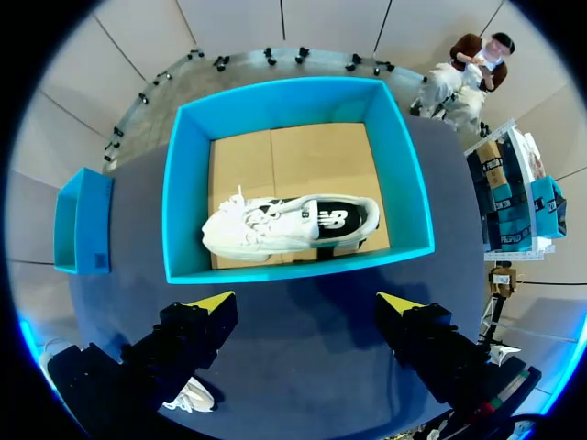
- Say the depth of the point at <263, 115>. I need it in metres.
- 0.331 metres.
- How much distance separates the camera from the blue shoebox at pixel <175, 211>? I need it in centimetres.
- 24.6 centimetres.
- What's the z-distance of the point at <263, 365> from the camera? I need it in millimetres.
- 326 millimetres.
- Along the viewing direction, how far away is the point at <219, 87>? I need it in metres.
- 1.291 metres.
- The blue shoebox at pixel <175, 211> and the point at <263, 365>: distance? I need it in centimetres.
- 34.7 centimetres.
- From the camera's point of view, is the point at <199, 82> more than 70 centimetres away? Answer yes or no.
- Yes.
